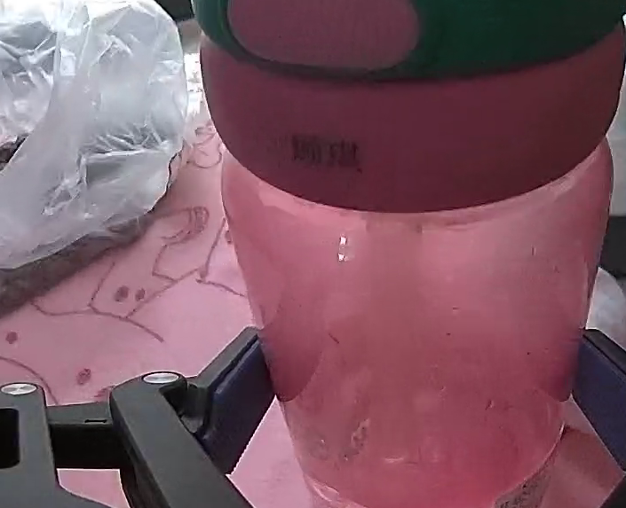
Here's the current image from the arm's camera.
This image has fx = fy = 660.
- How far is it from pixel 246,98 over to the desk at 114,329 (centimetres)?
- 22.3cm.
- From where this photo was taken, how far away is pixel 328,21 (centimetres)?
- 6.8cm.
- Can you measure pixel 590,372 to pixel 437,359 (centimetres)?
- 3.9cm.
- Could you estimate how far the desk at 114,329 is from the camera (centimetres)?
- 28.0cm.
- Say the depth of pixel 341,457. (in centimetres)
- 12.3cm.
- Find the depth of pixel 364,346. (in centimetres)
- 10.1cm.
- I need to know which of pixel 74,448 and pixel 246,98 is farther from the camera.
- Pixel 74,448.
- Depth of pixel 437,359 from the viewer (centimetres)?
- 10.1cm.
